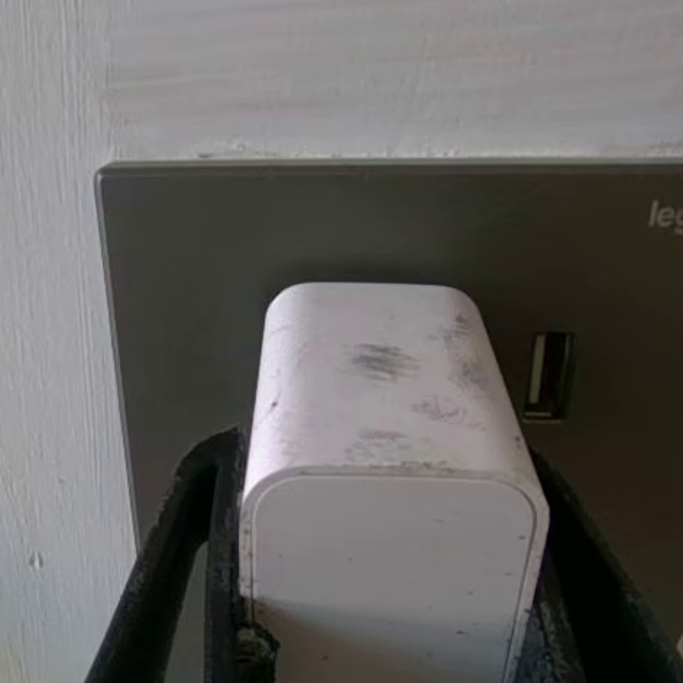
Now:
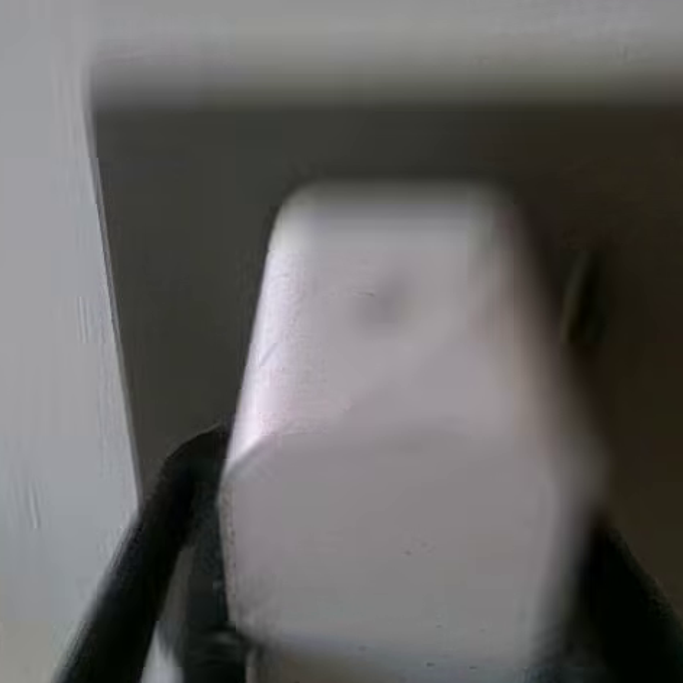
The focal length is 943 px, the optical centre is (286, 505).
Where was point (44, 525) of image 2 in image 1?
[48, 572]
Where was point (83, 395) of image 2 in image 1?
[89, 450]
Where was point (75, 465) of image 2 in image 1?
[80, 515]
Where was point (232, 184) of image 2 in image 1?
[230, 260]
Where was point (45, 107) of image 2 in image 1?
[61, 189]
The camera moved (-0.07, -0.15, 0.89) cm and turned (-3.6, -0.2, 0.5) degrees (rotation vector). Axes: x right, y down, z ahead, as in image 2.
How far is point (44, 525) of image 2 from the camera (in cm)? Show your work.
Match in image 1: (48, 572)
Lens distortion: small
Without the rotation = (48, 572) rotated by (3.6, 0.2, -0.5) degrees = (52, 515)
Parallax in y = 515 − 525 = -10 px
Pixels from centre = 515 − 505 = 10 px
Depth = (focal length × move down − pixels from centre × move ahead) / parallax = (943 × (-0.15) − 10 × 0.89) / (-10) = (-141.45 − 8.9) / (-10) = -150.35 / (-10) = 15.0 cm
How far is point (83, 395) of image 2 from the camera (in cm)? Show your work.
Match in image 1: (89, 450)
Lens distortion: small
Without the rotation = (89, 450) rotated by (3.6, 0.2, -0.5) degrees = (91, 392)
Parallax in x = 91 − 83 = 8 px, too small to triangulate
Depth ≈ 13.2 cm
